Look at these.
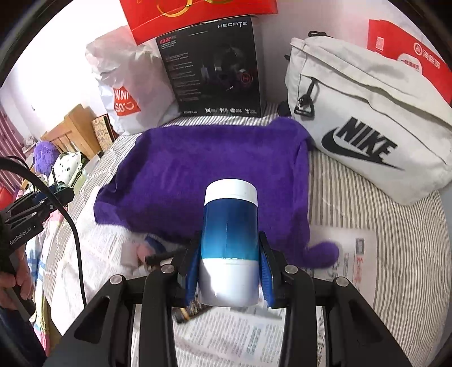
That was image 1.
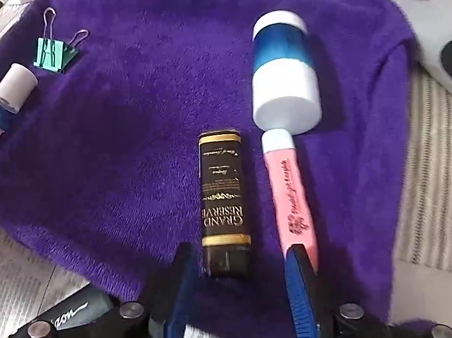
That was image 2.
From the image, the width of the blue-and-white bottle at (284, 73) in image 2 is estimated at 0.034 m.
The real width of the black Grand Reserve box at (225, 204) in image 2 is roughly 0.022 m.
